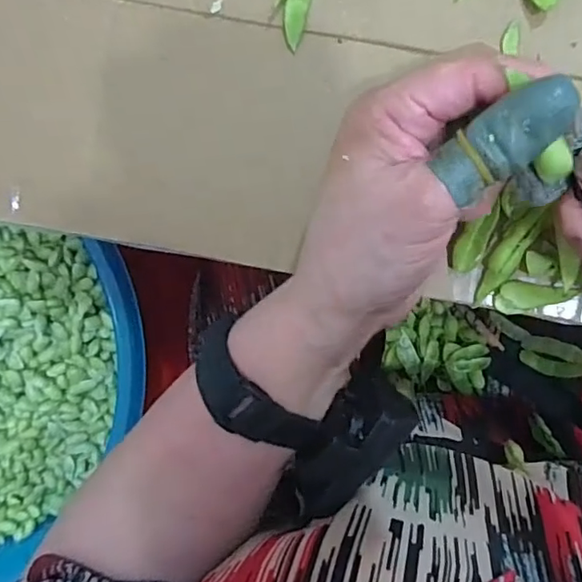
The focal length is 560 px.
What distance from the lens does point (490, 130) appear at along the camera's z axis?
179mm

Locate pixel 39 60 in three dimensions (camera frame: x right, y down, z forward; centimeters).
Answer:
(-11.5, -11.1, 28.8)

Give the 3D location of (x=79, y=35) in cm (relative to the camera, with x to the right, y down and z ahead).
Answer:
(-9.6, -12.3, 28.5)

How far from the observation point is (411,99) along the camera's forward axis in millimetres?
195

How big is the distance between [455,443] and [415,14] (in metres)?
0.28

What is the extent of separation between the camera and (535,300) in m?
0.25

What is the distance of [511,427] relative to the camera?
411 mm

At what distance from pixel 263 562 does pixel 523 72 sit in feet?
0.74

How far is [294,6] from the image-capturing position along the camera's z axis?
265 mm

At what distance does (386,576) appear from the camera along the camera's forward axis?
9.05 inches

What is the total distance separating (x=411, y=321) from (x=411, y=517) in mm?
267

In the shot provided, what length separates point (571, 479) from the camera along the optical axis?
33.7 centimetres

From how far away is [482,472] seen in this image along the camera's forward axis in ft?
1.09

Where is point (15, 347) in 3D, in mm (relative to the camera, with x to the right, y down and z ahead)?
(-194, 41, 443)

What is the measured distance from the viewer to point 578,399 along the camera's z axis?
42.8 cm

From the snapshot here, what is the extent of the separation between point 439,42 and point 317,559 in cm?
24.2
